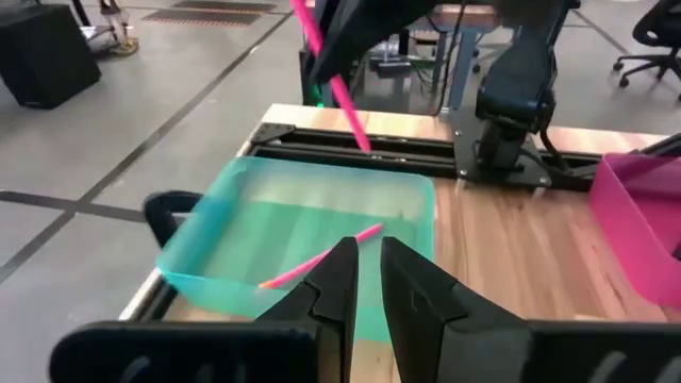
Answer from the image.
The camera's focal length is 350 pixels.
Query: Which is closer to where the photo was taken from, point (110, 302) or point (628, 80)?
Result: point (110, 302)
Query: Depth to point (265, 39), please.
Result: 385cm
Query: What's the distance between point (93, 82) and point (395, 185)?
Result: 347cm
